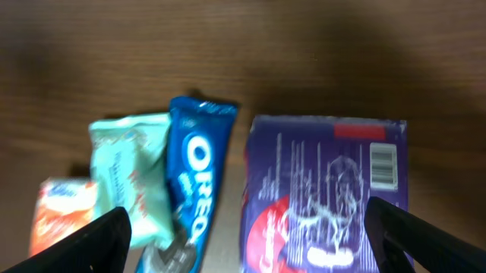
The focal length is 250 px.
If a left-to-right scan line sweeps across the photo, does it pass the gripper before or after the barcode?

before

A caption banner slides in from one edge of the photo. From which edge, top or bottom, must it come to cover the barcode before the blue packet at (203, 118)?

bottom

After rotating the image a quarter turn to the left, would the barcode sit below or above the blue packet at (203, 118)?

above

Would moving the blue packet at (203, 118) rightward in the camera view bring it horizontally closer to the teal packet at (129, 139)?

no

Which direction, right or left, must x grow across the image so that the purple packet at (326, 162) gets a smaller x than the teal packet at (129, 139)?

left

